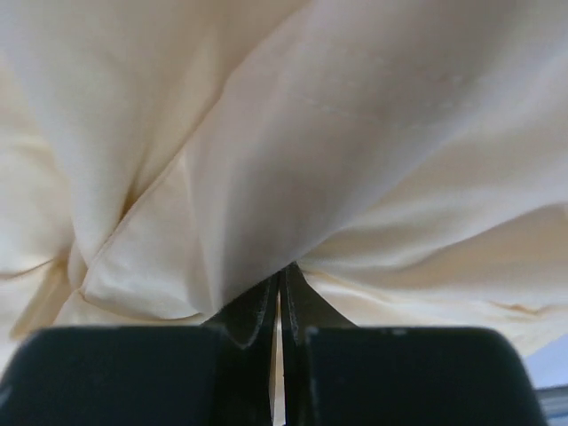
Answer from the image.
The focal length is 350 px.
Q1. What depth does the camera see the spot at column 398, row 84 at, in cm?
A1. It's 11.4 centimetres away.

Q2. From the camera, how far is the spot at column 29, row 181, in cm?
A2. That's 12.4 centimetres.

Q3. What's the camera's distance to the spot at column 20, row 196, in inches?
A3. The camera is 4.9 inches from the spot at column 20, row 196.

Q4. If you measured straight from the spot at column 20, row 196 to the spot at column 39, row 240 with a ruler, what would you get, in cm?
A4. Estimated: 2.2 centimetres.

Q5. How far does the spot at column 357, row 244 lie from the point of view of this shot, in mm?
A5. The depth is 156 millimetres.

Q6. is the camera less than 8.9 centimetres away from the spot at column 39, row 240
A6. no

